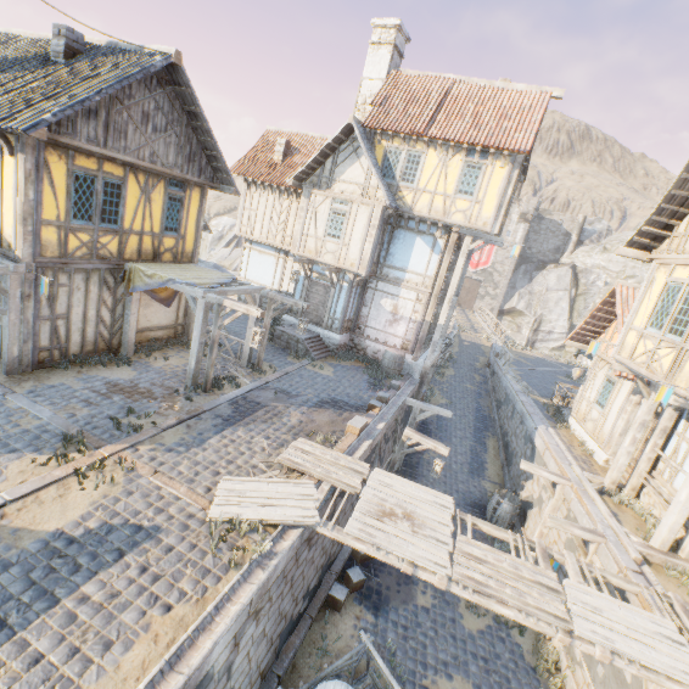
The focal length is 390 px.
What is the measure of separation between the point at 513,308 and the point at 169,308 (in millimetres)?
44310

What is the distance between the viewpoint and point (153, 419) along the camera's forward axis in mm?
9830

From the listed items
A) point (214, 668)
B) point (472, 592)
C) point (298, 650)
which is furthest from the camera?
point (298, 650)

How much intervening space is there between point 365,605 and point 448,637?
2.17 m

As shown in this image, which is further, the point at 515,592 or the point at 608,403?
the point at 608,403

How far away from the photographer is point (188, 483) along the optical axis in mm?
7969

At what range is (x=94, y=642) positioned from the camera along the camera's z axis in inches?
194

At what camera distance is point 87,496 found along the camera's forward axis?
278 inches

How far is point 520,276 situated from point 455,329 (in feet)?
73.5

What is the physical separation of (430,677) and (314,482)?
16.7ft

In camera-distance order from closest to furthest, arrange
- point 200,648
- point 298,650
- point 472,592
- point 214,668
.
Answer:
point 200,648
point 214,668
point 472,592
point 298,650

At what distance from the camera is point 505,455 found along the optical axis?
18400 millimetres

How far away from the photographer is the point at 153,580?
5.88 m

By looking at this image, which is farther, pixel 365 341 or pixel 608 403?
pixel 365 341

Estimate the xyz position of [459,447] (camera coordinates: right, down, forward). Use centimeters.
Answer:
(560, 498, 1887)

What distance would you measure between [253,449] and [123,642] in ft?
15.8

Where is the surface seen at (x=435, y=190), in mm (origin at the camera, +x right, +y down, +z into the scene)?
(3749, -6338, 15946)

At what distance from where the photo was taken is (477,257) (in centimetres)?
4840

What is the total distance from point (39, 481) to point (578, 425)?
58.8 ft

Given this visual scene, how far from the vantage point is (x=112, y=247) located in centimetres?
1149

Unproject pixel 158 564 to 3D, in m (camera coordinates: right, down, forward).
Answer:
(-2.90, 3.43, 6.14)

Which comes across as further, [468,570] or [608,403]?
[608,403]

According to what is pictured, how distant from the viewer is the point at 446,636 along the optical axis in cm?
982
